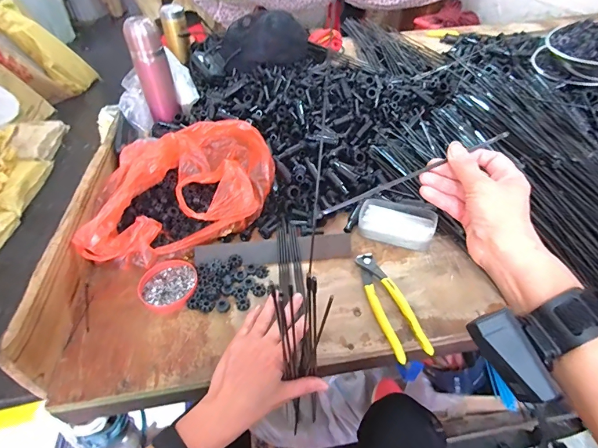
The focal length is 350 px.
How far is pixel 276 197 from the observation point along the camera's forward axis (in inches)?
24.78

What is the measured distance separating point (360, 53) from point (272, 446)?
1263 mm

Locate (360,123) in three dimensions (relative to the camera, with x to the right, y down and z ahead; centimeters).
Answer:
(13.3, -21.8, 76.2)

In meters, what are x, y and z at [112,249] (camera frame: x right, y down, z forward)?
(-0.274, 0.037, 0.525)

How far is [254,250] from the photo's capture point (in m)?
0.550

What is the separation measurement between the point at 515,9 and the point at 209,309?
2.371m

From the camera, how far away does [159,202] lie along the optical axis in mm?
617

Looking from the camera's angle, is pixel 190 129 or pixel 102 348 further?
pixel 190 129

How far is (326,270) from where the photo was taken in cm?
54.2

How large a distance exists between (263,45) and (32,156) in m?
2.051

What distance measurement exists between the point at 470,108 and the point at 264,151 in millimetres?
393

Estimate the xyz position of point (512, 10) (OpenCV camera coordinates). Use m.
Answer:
(1.199, -1.201, 1.964)

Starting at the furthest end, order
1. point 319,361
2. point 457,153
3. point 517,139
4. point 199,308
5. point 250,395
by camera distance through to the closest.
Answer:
point 517,139, point 199,308, point 319,361, point 250,395, point 457,153

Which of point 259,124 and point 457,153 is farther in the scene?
point 259,124

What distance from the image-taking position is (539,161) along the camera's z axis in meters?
0.537

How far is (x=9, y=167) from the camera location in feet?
6.474

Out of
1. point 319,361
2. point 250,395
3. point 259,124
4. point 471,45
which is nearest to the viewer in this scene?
point 250,395

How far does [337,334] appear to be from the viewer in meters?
0.465

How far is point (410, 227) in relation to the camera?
0.565 metres

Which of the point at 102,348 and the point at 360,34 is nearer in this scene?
the point at 102,348

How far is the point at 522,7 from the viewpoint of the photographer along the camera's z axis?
1.906 meters

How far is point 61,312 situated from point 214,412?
253 millimetres

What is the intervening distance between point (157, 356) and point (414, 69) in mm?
944
